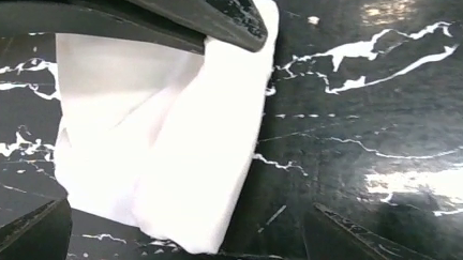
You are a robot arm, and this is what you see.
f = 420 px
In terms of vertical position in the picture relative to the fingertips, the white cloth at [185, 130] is further up.
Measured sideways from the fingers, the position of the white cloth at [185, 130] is 1 millimeter left.
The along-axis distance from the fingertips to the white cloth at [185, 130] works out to 23 millimeters.
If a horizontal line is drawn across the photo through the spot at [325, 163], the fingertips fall below it.
